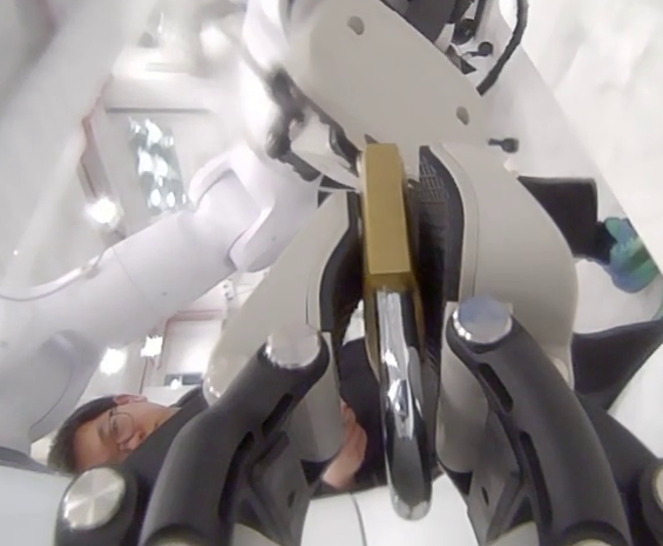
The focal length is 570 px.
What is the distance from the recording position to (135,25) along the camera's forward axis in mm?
4820

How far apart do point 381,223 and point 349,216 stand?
0.01 metres

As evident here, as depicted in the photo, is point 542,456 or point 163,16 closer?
point 542,456

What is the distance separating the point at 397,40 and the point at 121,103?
5.34 metres

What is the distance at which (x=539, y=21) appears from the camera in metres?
0.40

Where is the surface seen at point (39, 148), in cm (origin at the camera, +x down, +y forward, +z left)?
(-94.0, 439.3, 219.3)

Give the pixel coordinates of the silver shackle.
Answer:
[404,418]

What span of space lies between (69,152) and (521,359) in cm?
493.3

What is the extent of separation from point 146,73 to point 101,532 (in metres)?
5.34

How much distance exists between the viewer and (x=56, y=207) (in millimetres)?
4502

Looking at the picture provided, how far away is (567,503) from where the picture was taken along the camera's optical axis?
67 millimetres

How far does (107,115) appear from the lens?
503.2cm

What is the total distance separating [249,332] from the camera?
9.6cm

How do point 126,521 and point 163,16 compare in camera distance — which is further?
point 163,16

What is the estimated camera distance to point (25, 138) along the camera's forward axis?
438.2 cm

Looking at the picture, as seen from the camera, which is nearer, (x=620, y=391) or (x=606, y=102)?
(x=606, y=102)

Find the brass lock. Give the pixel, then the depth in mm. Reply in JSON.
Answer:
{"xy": [386, 237], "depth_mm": 110}

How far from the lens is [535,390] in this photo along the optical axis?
0.08 m

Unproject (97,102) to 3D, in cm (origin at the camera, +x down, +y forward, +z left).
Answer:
(-145.4, 490.8, 199.5)
